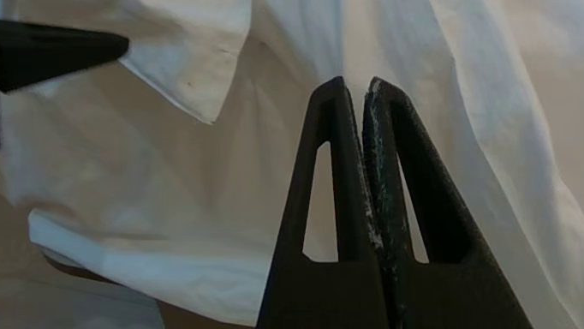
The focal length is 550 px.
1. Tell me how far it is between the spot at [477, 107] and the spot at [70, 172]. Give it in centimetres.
39.6 cm.
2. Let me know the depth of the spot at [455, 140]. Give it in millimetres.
274 mm.
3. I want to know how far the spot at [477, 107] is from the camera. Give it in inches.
10.3 in.
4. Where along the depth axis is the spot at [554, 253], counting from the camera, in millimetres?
259 mm.
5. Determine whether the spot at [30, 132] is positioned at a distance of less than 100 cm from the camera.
Yes.
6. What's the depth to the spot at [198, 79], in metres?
0.337 m.
